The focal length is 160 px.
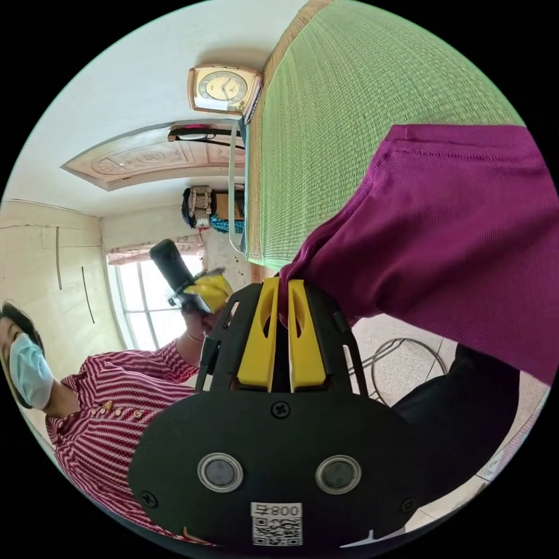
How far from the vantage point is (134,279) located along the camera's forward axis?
2.363 m

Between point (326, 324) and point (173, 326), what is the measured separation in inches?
135.79

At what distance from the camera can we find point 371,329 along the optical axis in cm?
76.8

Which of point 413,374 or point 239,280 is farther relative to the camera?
point 239,280

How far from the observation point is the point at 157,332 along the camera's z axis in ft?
8.699

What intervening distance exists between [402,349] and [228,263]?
8.504 feet

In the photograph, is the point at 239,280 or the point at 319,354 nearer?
the point at 319,354

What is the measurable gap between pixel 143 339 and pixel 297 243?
3.778 meters

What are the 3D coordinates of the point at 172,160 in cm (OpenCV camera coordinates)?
(-104.4, -122.0, 113.1)

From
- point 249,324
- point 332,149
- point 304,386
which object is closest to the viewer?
point 304,386

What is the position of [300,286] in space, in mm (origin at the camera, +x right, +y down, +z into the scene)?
(15, 2, 107)

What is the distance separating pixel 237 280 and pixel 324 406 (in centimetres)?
280.3

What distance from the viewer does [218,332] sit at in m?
0.077

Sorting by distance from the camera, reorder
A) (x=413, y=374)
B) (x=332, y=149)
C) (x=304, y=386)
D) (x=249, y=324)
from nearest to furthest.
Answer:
(x=304, y=386), (x=249, y=324), (x=332, y=149), (x=413, y=374)

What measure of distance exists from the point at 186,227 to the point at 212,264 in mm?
741

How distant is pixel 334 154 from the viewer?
0.613 ft

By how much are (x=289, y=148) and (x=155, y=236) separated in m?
2.810

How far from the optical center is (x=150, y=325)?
8.478 feet

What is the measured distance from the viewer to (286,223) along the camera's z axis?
35.7cm

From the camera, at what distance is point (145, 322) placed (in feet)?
8.354

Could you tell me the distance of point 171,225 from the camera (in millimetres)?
2239

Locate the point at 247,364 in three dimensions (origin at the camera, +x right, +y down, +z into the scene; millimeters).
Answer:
(-13, 34, 64)
